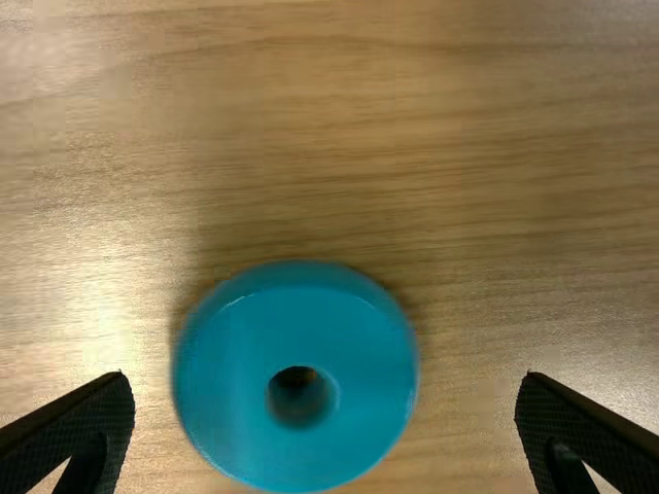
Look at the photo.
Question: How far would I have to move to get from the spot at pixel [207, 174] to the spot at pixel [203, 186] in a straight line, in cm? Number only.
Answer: 0.3

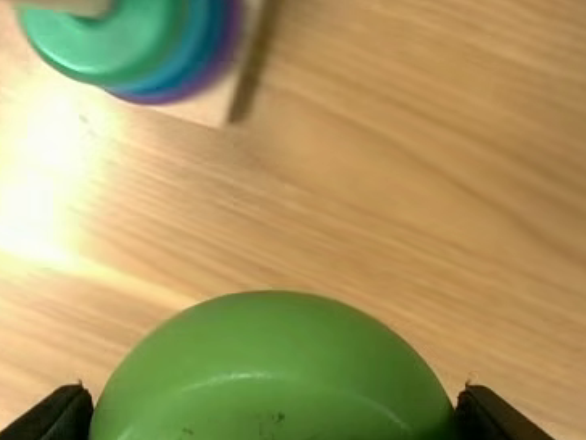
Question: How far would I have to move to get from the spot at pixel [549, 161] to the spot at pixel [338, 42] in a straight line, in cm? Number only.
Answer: 11.7

